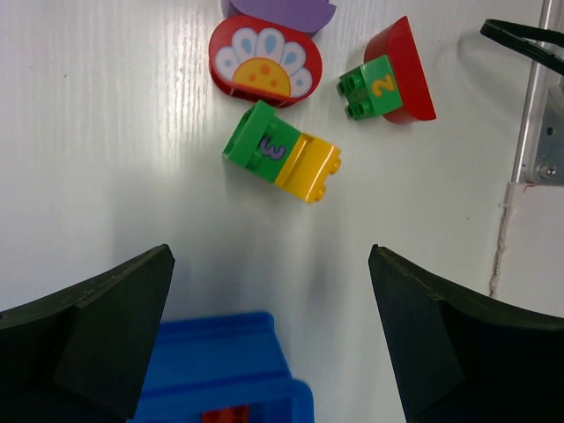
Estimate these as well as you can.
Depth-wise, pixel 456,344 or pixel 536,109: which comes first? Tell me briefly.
The nearer to the camera, of pixel 456,344 and pixel 536,109, is pixel 456,344.

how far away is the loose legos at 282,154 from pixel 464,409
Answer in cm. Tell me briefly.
The distance of pixel 464,409 from the loose legos at 282,154 is about 13.6cm.

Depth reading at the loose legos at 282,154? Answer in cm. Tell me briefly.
From the lens, the loose legos at 282,154 is about 18.2cm away.

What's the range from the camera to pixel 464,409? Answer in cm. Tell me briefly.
Pixel 464,409 appears at a camera distance of 7.6cm.

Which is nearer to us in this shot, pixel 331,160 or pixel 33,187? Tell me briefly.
Measured from the camera, the closer of pixel 331,160 and pixel 33,187 is pixel 331,160.

